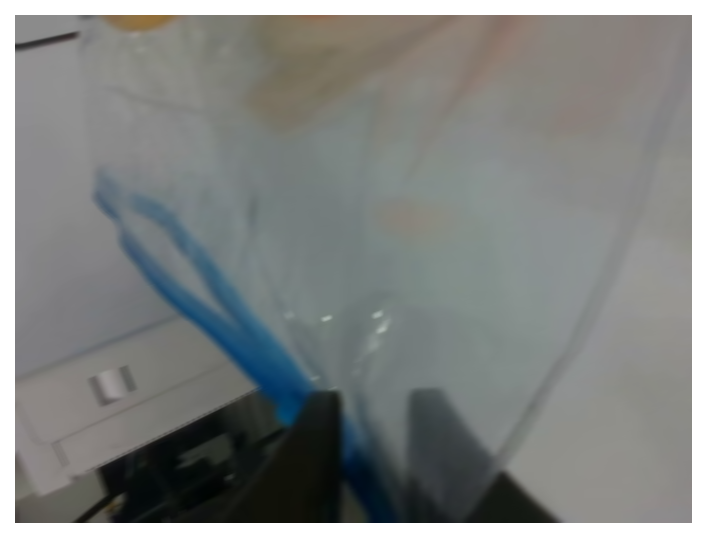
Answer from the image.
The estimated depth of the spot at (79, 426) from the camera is 1.2 m.
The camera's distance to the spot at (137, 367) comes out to 1.2 m.
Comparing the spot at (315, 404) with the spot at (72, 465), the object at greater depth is the spot at (72, 465).
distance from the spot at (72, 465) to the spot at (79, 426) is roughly 0.1 m
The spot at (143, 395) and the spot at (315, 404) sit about 1.3 m from each other.
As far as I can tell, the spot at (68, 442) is 1.3 m from the camera.
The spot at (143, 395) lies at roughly 1.3 m from the camera.
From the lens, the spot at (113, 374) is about 1.2 m away.
